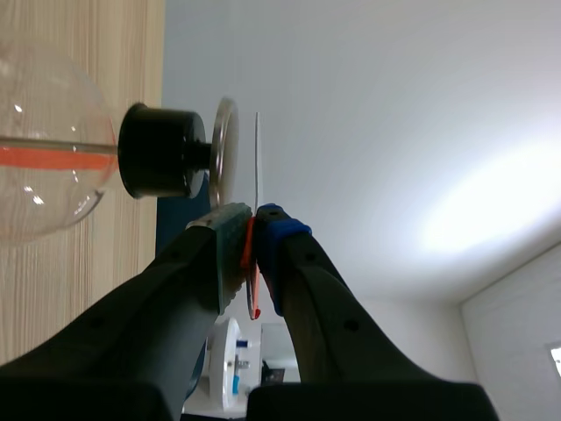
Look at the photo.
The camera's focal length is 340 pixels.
Q1. Is it more than 50 cm from the camera to the surface at (68,317)? True or false?
A1. false

Q2. What distance separates the surface at (214,68) from the camera? Reply in plain English.
A2. 101 cm or so.

Q3. How far into the scene is the surface at (473,370), counting from the camera? Reply in plain English.
A3. It's about 257 cm away.

Q4. Is the surface at (426,333) at less than 100 cm from the camera? True or false?
A4. false

Q5. Measure the straight-line distance from the surface at (426,333) to the surface at (214,68). Reply in plain English.
A5. Somewhere around 257 cm.

Q6. Is the camera more than 500 cm away from the surface at (520,383)? True or false?
A6. false

